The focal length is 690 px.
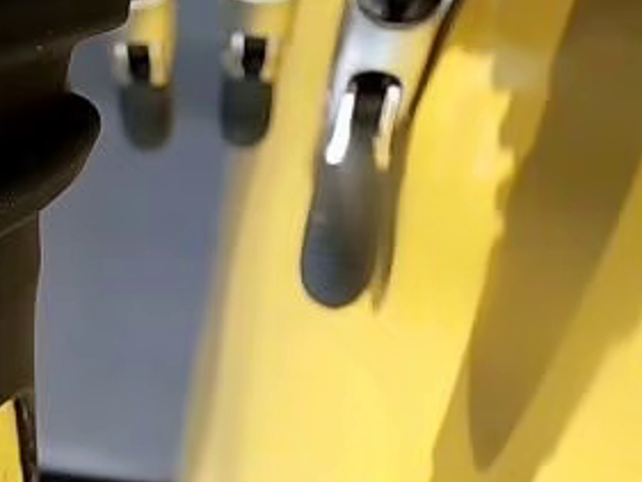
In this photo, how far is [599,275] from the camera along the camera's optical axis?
0.116 metres

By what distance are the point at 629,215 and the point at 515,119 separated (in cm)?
3.2

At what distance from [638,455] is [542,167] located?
0.154ft

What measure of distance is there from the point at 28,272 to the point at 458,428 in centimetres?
9.9

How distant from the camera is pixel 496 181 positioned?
0.454 ft

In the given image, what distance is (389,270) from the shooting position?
0.521ft

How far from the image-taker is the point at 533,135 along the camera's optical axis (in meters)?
0.130

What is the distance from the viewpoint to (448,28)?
5.02 inches

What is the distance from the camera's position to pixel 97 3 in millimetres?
67

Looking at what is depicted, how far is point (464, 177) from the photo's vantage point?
146 millimetres

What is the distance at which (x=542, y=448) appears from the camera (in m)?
0.126

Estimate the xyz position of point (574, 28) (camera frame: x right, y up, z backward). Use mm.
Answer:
(39, 33, -120)

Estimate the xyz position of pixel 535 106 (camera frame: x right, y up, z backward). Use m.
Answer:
(0.035, 0.023, -0.129)

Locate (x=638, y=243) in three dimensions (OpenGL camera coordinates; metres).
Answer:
(0.043, 0.000, -0.109)

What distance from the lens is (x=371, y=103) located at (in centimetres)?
13.4
